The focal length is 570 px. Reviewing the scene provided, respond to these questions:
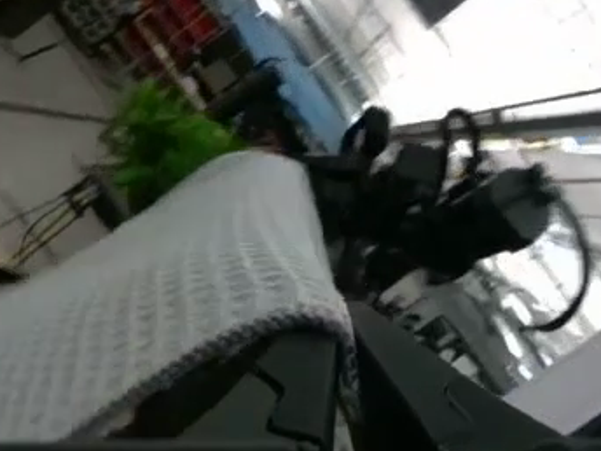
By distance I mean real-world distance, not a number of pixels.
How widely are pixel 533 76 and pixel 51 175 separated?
2708 millimetres

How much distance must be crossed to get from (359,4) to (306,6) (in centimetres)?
35.7

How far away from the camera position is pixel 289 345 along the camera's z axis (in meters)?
0.08

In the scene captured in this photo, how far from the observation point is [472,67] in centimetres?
339.0

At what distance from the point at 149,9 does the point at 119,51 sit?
35.2cm

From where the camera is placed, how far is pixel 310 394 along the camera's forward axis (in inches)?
2.68

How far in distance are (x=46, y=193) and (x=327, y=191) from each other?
2.82 m

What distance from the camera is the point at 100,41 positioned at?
3795mm

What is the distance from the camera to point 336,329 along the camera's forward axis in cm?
8.9

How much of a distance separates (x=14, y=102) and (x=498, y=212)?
340.5cm

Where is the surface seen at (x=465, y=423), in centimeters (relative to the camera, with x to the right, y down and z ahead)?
(1.8, 2.1, 6.1)

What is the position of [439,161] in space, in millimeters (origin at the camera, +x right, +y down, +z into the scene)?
(116, -53, 475)

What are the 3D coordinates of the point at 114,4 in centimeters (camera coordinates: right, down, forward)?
(-122.8, -145.8, 368.9)

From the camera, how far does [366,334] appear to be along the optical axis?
88 mm

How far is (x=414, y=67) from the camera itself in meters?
3.79

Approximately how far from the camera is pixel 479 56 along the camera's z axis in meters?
3.33

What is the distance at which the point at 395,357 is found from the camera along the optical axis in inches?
3.13
